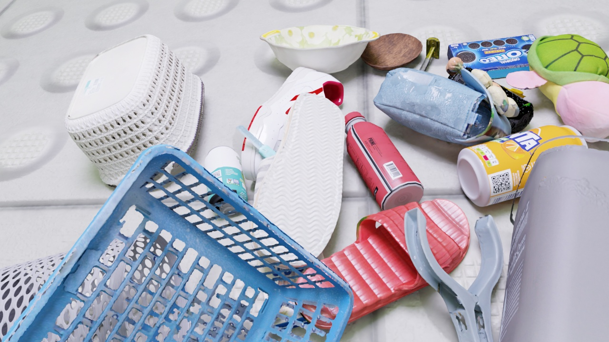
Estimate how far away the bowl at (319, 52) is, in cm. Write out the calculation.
Opposite edges: (259, 37), (379, 37)
Actual size across the line of sight: about 21.7 cm
Size in pixels = 379 - 259 = 120 px
Focal length: about 440 px
Distance from the camera = focal length * actual size / size in pixels = 440 * 21.7 / 120 = 79.6 cm
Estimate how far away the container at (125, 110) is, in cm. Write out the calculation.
Opposite edges: (72, 140), (201, 79)
Actual size across the line of sight: about 23.2 cm
Size in pixels = sqrt((201 - 72)^2 + (140 - 79)^2) = 143 px
Distance from the camera = focal length * actual size / size in pixels = 440 * 23.2 / 143 = 71.4 cm
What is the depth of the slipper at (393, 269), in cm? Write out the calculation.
Opposite edges: (340, 277), (466, 216)
Actual size across the line of sight: about 16.3 cm
Size in pixels = sqrt((466 - 340)^2 + (277 - 216)^2) = 140 px
Distance from the camera = focal length * actual size / size in pixels = 440 * 16.3 / 140 = 51.2 cm
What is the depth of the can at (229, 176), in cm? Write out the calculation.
Opposite edges: (218, 146), (231, 214)
Actual size across the line of sight: about 10.1 cm
Size in pixels = sqrt((231 - 218)^2 + (214 - 146)^2) = 69 px
Distance from the camera = focal length * actual size / size in pixels = 440 * 10.1 / 69 = 64.4 cm
